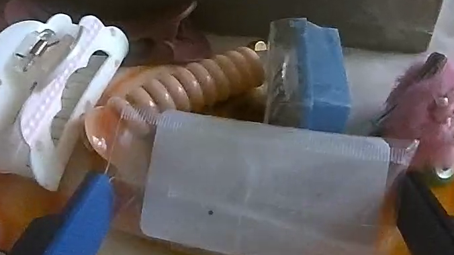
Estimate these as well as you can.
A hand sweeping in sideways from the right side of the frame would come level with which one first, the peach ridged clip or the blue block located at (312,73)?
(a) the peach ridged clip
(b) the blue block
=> b
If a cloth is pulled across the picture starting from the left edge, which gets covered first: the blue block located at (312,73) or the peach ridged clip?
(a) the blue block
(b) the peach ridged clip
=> b
